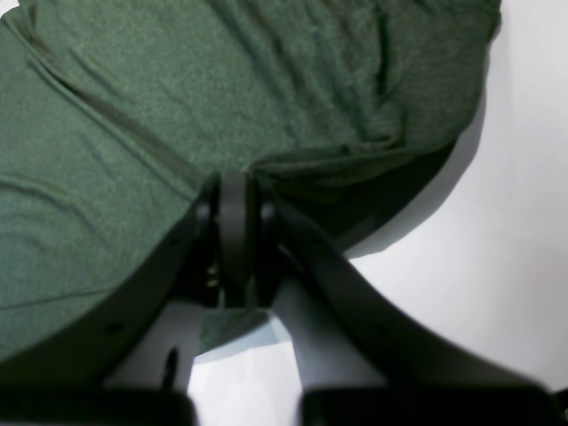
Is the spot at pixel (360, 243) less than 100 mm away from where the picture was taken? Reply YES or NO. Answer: NO
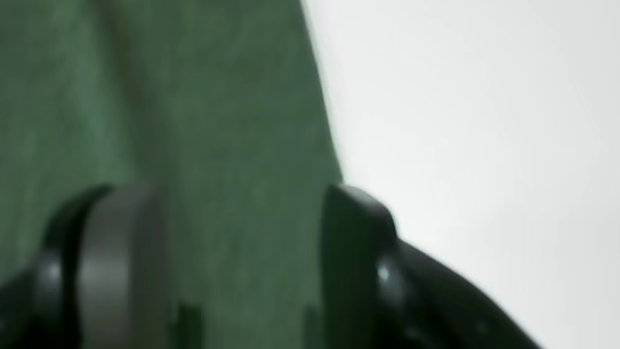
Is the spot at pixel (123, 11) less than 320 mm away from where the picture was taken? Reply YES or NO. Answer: YES
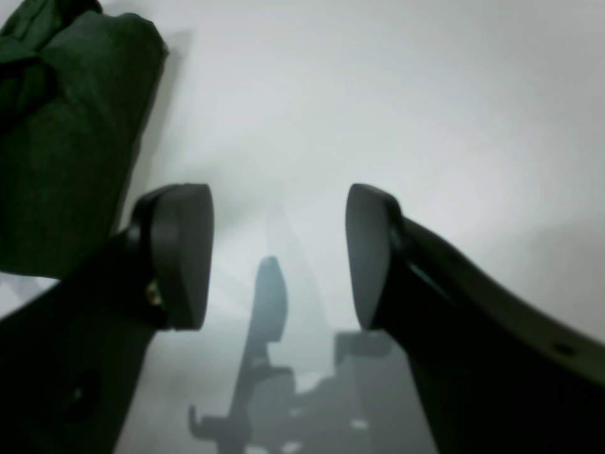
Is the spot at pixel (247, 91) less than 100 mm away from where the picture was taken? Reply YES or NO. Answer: NO
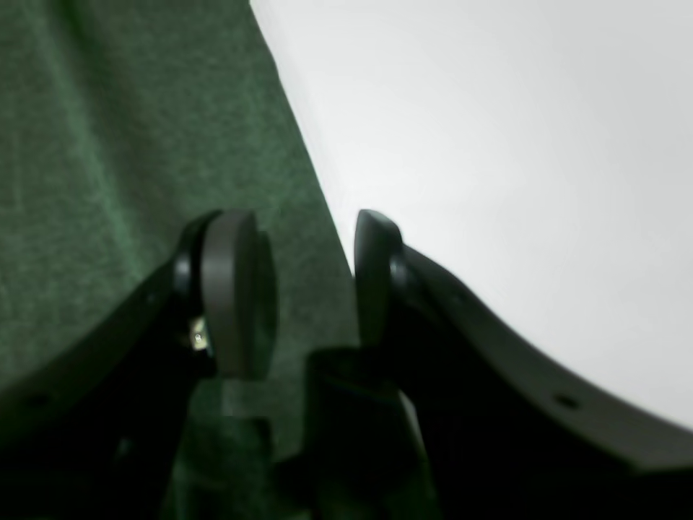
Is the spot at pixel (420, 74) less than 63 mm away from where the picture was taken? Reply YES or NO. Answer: NO
